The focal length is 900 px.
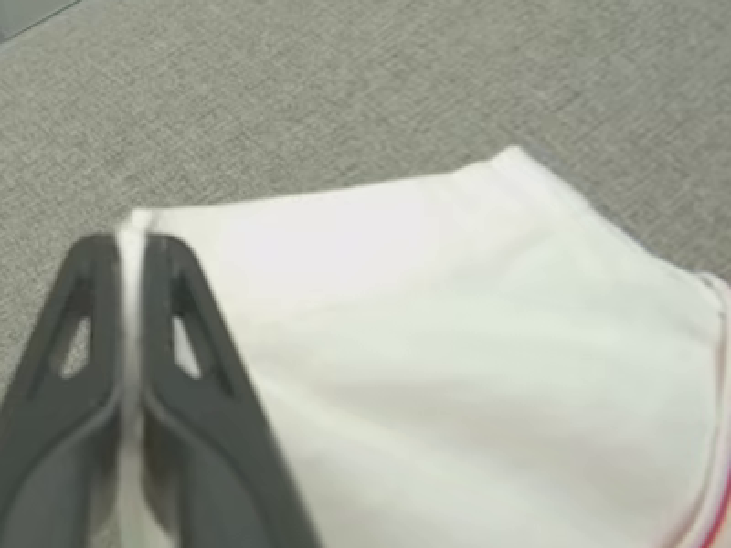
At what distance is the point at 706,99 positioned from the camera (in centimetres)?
27.1

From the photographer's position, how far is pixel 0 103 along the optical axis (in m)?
0.242

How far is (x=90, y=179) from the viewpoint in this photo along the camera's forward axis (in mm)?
226

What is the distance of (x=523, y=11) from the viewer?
0.928ft

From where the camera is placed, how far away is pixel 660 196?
25.0 cm

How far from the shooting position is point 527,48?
0.274 m

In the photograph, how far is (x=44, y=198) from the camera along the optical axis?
221 millimetres

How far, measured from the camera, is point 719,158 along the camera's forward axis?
260mm

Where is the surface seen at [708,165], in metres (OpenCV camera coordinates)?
(0.084, -0.028, 0.258)

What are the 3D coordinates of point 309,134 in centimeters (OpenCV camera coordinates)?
(-1.5, -3.8, 24.5)

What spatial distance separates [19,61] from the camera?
0.832 ft
